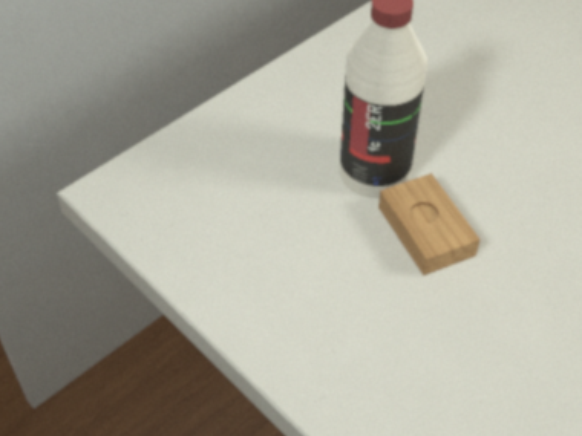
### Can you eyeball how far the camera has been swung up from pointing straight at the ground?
approximately 39°

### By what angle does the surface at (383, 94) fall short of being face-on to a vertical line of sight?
approximately 89°

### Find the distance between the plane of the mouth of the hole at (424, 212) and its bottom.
approximately 0.4 centimeters

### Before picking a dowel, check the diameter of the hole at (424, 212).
approximately 2.3 centimeters

